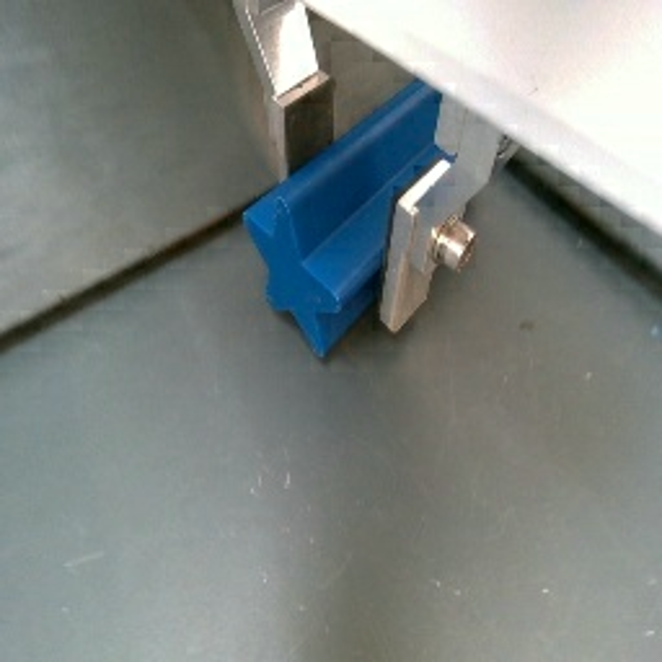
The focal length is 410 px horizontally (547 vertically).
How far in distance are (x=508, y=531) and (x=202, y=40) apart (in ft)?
0.553

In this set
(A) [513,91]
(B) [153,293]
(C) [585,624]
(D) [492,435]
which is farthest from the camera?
(B) [153,293]

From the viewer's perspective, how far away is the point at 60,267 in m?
0.146

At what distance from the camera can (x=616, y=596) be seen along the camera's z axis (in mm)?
105

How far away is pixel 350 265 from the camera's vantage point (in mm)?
125

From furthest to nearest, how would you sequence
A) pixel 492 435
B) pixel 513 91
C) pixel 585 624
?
pixel 492 435 > pixel 585 624 > pixel 513 91

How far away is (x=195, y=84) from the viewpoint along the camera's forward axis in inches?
6.23

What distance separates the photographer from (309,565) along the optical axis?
11.0 centimetres

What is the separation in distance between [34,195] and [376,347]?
0.126 m

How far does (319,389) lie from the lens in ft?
0.448

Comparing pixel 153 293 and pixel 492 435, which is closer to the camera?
pixel 492 435

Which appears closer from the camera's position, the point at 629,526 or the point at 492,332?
the point at 629,526

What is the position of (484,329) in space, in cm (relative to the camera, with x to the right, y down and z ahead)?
(5.9, -0.1, 14.7)

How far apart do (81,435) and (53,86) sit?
0.091 meters

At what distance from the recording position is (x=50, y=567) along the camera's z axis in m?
0.110

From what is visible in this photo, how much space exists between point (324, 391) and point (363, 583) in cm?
4.7

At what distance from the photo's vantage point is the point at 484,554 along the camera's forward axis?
11.0cm

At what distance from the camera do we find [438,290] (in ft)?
0.513

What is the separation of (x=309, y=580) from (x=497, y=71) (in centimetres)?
9.8

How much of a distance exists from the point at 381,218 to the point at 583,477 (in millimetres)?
86

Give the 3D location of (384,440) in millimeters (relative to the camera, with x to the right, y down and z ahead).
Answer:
(19, 25, 127)

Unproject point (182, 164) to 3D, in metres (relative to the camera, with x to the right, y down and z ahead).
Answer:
(-0.055, -0.050, 0.159)

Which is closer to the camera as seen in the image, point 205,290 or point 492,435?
point 492,435
